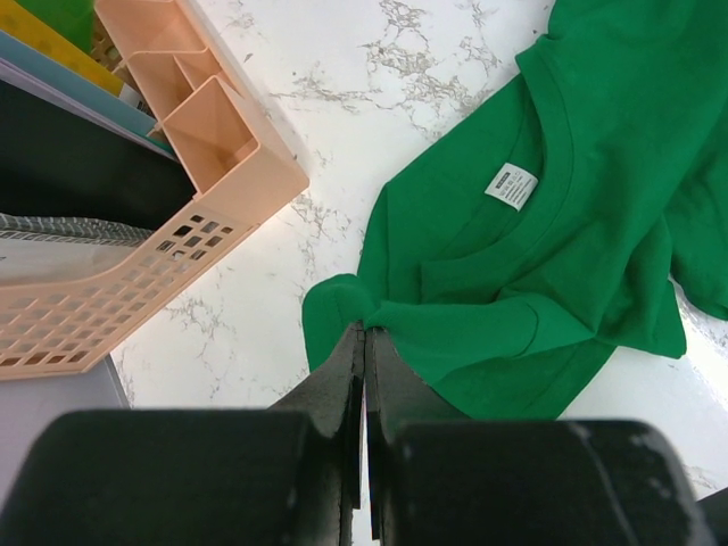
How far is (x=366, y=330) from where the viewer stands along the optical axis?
132mm

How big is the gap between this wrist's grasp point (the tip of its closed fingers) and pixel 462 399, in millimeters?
221

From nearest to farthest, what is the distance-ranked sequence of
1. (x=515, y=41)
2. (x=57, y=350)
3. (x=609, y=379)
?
(x=609, y=379)
(x=515, y=41)
(x=57, y=350)

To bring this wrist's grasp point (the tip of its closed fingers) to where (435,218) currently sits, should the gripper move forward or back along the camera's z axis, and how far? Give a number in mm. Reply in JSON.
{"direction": "forward", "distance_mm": 221}

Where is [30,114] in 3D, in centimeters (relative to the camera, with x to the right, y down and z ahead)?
(-19.8, -9.4, 25.7)

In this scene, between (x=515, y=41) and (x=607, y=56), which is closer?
(x=607, y=56)

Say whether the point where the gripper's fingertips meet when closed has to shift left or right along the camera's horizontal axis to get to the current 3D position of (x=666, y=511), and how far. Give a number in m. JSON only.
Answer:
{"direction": "right", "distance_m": 0.021}

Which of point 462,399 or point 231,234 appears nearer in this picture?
point 462,399

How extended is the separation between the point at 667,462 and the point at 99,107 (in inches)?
15.14

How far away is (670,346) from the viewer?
29.6 cm

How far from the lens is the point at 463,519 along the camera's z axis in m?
0.029

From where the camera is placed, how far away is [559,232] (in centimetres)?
33.0

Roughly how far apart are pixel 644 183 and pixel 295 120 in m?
0.305

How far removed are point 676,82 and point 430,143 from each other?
0.187 m

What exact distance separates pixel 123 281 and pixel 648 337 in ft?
1.336

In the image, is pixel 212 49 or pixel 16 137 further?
pixel 212 49

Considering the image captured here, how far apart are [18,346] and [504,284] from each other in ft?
1.315

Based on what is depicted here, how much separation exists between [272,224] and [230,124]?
9.9 cm

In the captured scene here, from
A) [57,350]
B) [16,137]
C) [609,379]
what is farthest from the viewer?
[57,350]

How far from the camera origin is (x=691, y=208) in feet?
1.041

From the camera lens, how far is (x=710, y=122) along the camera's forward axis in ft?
1.006

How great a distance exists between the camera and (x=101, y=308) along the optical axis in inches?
15.64

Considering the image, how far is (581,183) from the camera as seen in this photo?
13.30 inches

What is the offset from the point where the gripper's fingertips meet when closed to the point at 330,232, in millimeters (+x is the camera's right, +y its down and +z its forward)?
(-35, -57, 257)

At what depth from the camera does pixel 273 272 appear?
0.419m

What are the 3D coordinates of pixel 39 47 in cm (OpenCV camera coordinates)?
(-23.4, -16.1, 31.2)

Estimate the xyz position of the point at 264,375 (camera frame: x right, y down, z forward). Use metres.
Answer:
(-0.097, 0.092, 0.407)
